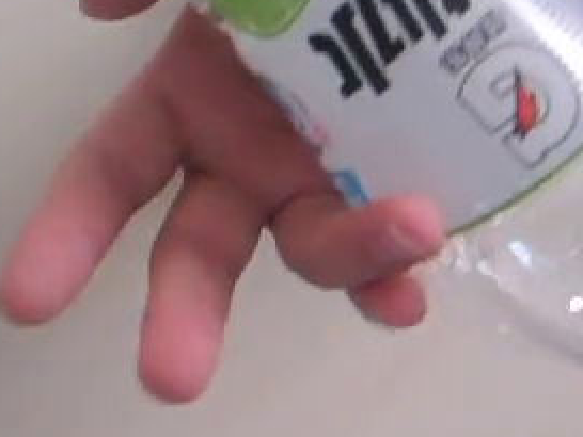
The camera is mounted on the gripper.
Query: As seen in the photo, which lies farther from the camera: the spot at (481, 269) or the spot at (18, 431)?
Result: spot at (18, 431)
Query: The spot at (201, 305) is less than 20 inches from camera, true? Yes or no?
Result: Yes.
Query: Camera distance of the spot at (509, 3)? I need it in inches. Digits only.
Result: 6.8
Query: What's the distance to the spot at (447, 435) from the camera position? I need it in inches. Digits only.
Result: 15.9
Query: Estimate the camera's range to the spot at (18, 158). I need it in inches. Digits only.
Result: 13.4
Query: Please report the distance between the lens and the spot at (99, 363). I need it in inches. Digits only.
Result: 13.6
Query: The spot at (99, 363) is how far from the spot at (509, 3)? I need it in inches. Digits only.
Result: 8.5
